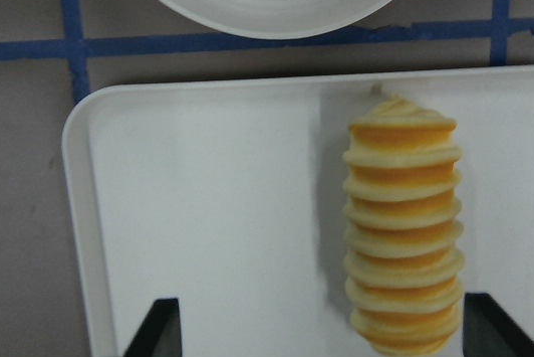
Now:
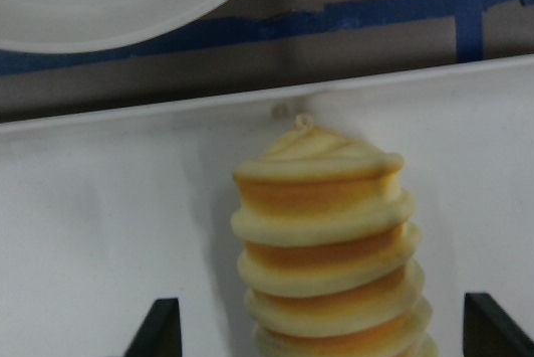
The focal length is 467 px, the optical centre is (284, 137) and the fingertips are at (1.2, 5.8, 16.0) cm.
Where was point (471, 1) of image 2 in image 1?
[501, 29]
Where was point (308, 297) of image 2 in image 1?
[397, 202]
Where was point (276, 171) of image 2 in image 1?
[385, 121]
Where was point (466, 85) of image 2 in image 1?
[494, 82]
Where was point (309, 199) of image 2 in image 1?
[404, 140]
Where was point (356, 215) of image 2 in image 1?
[432, 151]
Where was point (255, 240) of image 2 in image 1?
[366, 165]
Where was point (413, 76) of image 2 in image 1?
[463, 72]
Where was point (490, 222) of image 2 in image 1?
[501, 176]
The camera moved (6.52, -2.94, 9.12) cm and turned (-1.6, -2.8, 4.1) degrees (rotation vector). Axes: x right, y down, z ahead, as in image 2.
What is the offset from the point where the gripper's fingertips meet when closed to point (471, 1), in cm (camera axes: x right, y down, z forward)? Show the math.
Same point in image 1: (501, 29)
Lens distortion: small
With the camera's turn undone = (501, 29) rotated by (1.6, 2.8, -4.1) degrees = (522, -4)
Parallax in x = 522 - 471 = 51 px
Pixels from centre = 522 - 284 = 238 px
Depth = (focal length * move right - pixels from centre * move ahead) / parallax = (467 * 6.52 - 238 * 9.12) / 51 = (3044.84 - 2170.56) / 51 = 874.28 / 51 = 17.1 cm
Right of the camera = (x - centre x) * depth / focal length = (471 - 284) * 17.1 / 467 = 6.8 cm
Down from the camera = (y - centre y) * depth / focal length = (1 - 137) * 17.1 / 467 = -5.0 cm
From the fingertips = (right, down, depth) - fingertips = (6.8, -5.0, 17.1) - (1.2, 5.8, 16.0) = (5.6, -10.8, 1.1) cm
Between the fingers? no
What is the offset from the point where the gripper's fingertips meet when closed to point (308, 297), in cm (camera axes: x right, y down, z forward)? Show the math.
Same point in image 1: (397, 202)
Lens distortion: small
With the camera's turn undone = (397, 202) rotated by (1.6, 2.8, -4.1) degrees = (425, 180)
Parallax in x = 425 - 308 = 117 px
Pixels from centre = 425 - 284 = 141 px
Depth = (focal length * move right - pixels from centre * move ahead) / parallax = (467 * 6.52 - 141 * 9.12) / 117 = (3044.84 - 1285.92) / 117 = 1758.92 / 117 = 15.0 cm
Right of the camera = (x - centre x) * depth / focal length = (308 - 284) * 15.0 / 467 = 0.8 cm
Down from the camera = (y - centre y) * depth / focal length = (297 - 137) * 15.0 / 467 = 5.1 cm
From the fingertips = (right, down, depth) - fingertips = (0.8, 5.1, 15.0) - (1.2, 5.8, 16.0) = (-0.4, -0.7, -1.0) cm
Between the fingers? yes
